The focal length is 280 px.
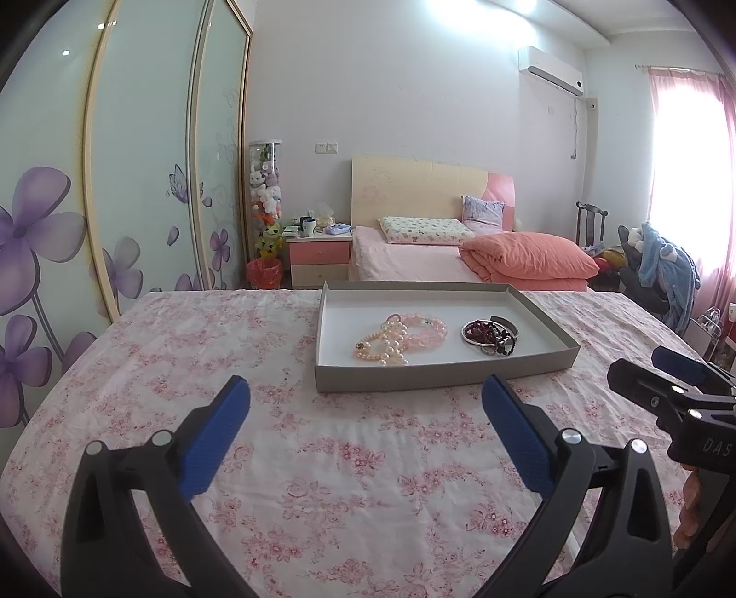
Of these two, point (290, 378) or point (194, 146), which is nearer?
point (290, 378)

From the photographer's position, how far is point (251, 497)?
15.5cm

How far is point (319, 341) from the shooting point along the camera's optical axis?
0.987 ft

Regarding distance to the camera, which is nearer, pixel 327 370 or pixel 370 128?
pixel 327 370

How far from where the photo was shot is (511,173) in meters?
2.181

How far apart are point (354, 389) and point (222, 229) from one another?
175.6 centimetres

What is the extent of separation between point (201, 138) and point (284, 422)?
1608 mm

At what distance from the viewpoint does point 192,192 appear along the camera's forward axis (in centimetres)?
118.5

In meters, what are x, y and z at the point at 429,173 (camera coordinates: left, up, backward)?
(-0.504, 1.015, -2.070)

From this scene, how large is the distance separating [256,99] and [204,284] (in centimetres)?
150.9

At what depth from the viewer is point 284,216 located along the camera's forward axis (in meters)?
2.136

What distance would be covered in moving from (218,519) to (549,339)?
0.431 m

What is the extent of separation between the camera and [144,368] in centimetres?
25.9

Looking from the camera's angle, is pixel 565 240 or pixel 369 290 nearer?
pixel 369 290

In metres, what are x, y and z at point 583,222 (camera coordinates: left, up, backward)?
(-2.072, 0.746, -2.050)

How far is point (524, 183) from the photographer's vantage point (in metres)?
2.232

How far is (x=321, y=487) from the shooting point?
0.171m
